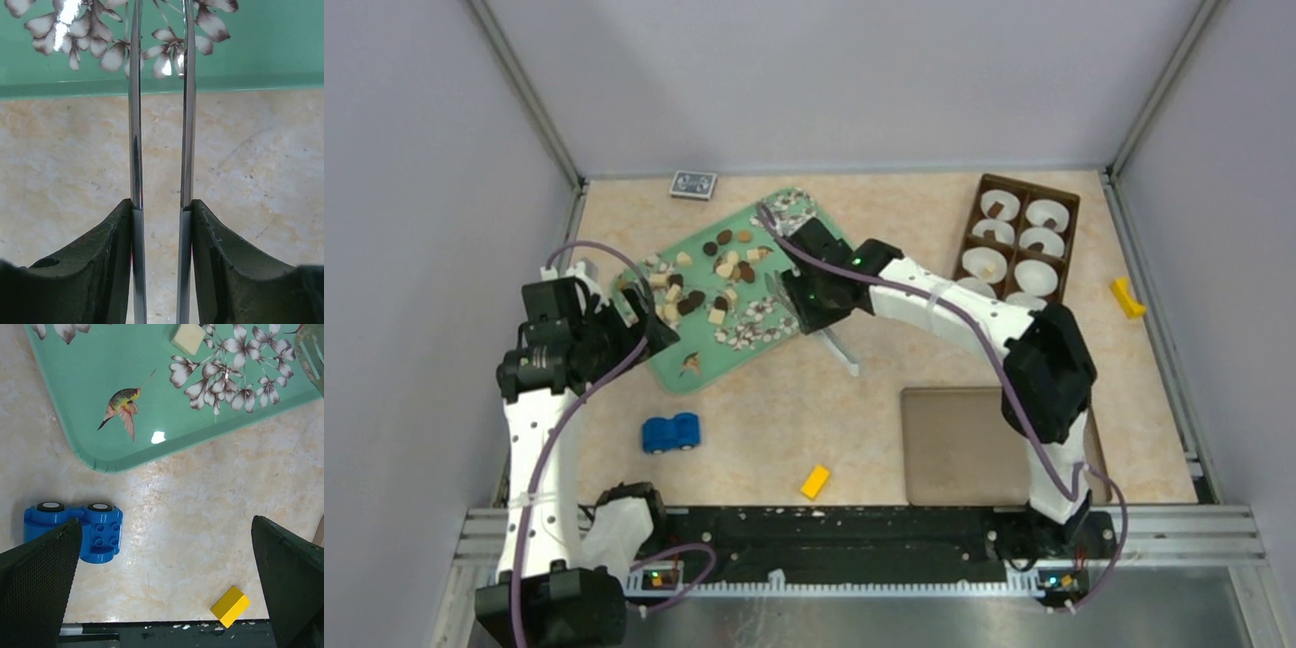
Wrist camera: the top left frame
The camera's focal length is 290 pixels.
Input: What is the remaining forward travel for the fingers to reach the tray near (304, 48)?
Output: approximately 125mm
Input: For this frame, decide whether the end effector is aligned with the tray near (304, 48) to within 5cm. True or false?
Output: false
